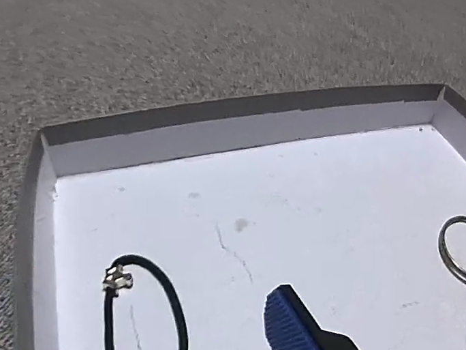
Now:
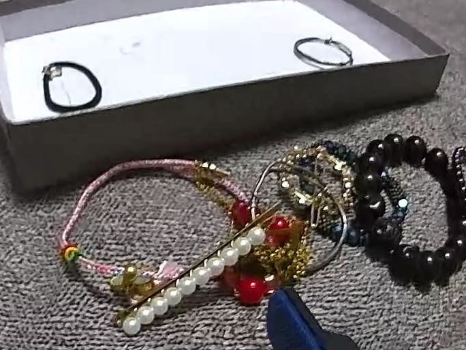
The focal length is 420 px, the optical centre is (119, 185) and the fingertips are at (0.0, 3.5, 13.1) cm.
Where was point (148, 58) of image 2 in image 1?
[257, 259]
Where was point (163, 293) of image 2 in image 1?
out of view
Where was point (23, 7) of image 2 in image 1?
[82, 136]
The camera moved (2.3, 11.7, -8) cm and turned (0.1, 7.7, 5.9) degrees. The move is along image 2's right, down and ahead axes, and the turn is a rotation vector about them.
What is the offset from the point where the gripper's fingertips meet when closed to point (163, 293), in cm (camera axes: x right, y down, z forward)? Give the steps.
Match in image 1: out of view, so can't triangulate
Estimated depth ≈ 13.5 cm
Right of the camera = (x - centre x) × depth / focal length = (163 - 119) × 13.5 / 420 = 1.4 cm
Down from the camera = (y - centre y) × depth / focal length = (293 - 185) × 13.5 / 420 = 3.5 cm
Offset = (right, down, depth) - fingertips = (1.4, 3.5, 13.5) - (0.0, 3.5, 13.1) = (1.4, 0.0, 0.4) cm
Is that point where the fingertips would close? yes
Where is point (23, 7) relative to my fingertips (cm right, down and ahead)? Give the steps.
Match in image 1: (82, 136)
Lens distortion: too large to triangulate
Estimated depth ≈ 30.4 cm
Right of the camera ≈ -7.6 cm
Down from the camera ≈ -13.9 cm
Offset = (right, down, depth) - fingertips = (-7.6, -13.9, 30.4) - (0.0, 3.5, 13.1) = (-7.6, -17.4, 17.3) cm
Is that point where the fingertips would close? no
